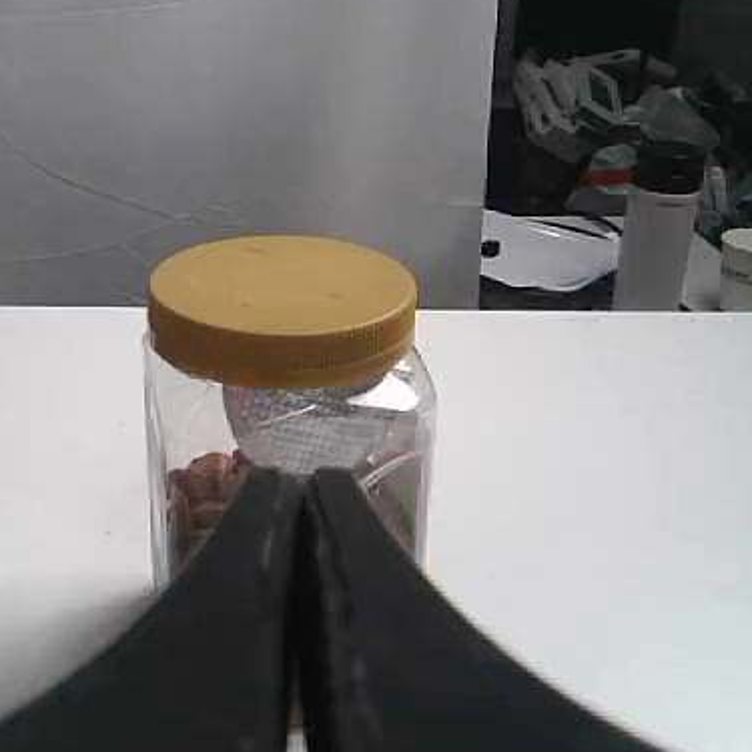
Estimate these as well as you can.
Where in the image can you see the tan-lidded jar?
(281, 307)
